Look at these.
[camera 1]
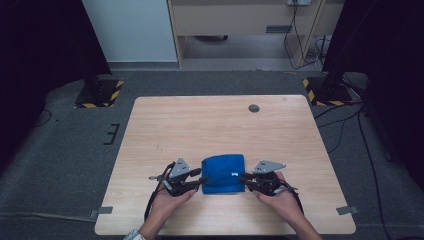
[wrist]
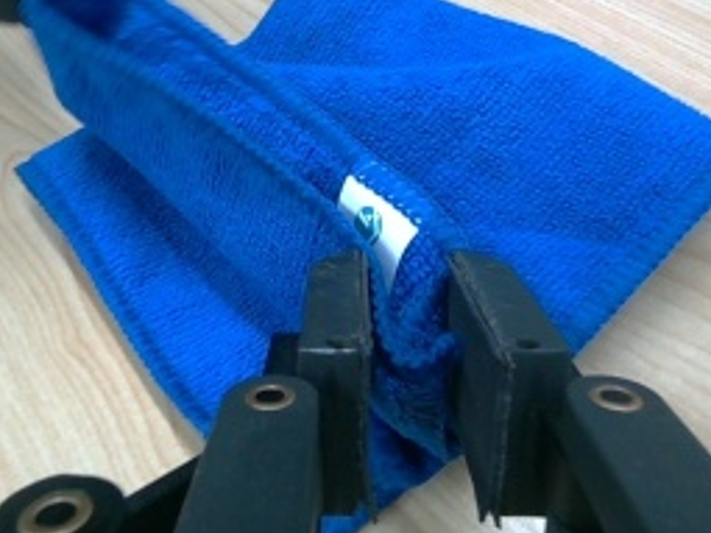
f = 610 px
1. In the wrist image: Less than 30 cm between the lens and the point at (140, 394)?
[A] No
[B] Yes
[B] Yes
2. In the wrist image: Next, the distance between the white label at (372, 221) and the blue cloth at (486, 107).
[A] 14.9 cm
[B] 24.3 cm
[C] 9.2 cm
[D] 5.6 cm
[D] 5.6 cm
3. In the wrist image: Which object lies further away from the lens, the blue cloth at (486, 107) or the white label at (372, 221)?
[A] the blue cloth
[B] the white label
[A] the blue cloth
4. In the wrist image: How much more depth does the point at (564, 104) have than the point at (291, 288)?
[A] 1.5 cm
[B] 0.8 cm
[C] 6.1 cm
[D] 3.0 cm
[D] 3.0 cm
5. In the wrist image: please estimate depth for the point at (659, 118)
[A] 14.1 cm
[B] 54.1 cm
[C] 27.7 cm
[A] 14.1 cm
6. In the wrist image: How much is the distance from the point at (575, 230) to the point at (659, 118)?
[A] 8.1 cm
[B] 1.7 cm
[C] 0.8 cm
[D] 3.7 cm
[D] 3.7 cm
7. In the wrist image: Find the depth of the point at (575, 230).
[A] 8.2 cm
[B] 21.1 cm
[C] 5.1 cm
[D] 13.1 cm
[D] 13.1 cm
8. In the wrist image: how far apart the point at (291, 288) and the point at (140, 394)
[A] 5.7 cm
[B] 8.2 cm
[A] 5.7 cm
